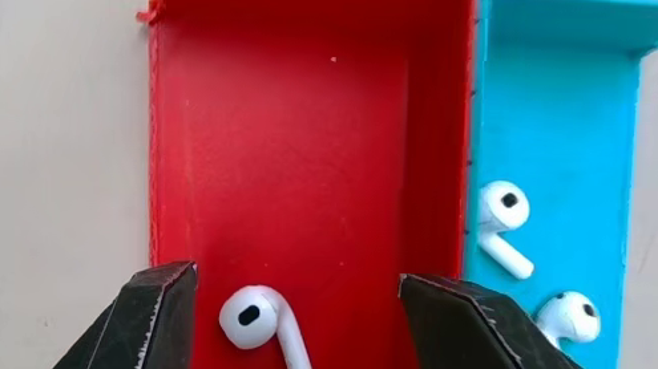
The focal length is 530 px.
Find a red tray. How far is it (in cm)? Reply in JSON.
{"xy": [313, 85], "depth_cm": 14.6}
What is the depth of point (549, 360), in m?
0.07
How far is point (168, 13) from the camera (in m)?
0.14
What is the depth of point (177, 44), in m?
0.14
